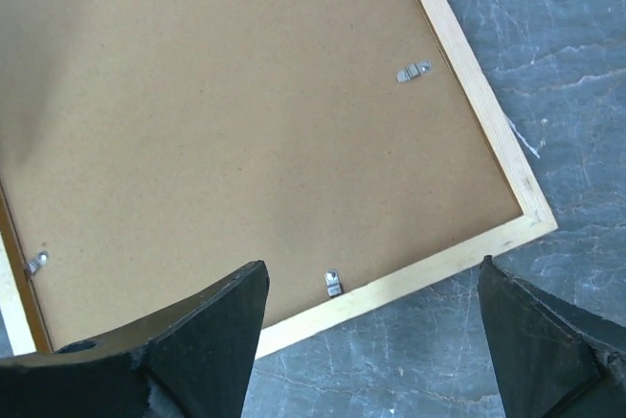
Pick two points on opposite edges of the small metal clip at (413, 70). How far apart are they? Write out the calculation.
Real size ≈ 2.3 cm
Endpoints: (397, 78), (430, 62)
Size in pixels = √((430 - 397)² + (78 - 62)²) = 37 px
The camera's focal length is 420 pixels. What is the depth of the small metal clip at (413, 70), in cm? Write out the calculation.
Distance from the camera = focal length · real size / size in pixels = 420 · 2.3 / 37 = 26.1 cm
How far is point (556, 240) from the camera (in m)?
0.252
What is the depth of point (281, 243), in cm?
25.7
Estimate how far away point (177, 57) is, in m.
0.281
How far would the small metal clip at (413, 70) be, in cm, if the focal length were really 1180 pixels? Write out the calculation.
Distance from the camera = focal length · real size / size in pixels = 1180 · 2.3 / 37 = 73.4 cm
